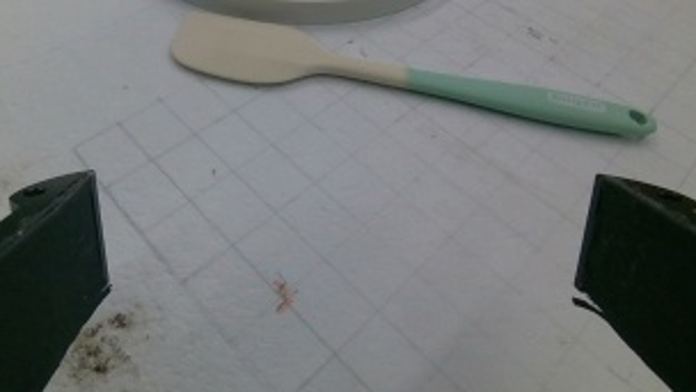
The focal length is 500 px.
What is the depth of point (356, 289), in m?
0.158
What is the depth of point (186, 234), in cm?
16.6
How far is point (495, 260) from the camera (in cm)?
16.7
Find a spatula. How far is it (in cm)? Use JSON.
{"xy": [246, 51], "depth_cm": 22.2}
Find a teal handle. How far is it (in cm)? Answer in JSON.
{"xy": [546, 104], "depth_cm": 20.5}
